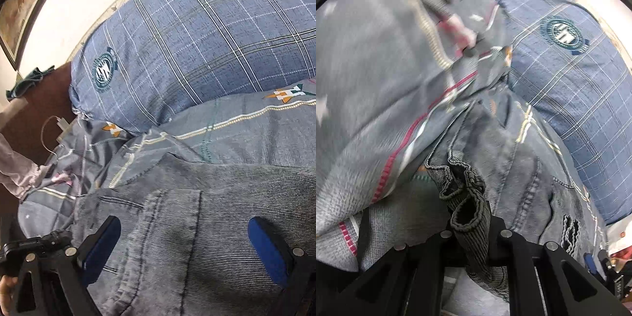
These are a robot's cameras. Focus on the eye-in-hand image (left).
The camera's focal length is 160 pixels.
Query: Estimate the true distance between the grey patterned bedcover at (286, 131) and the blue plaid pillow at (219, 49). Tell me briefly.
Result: I'd say 25.8 cm.
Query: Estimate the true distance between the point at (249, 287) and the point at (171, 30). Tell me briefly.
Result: I'd say 48.3 cm.
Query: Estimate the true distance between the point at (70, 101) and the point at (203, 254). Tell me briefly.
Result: I'd say 75.3 cm.
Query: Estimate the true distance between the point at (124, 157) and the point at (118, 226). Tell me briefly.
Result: I'd say 29.8 cm.
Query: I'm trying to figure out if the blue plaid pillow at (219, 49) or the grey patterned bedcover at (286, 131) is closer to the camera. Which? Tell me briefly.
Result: The grey patterned bedcover, it seems.
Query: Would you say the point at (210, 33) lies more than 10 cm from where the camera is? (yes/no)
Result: Yes
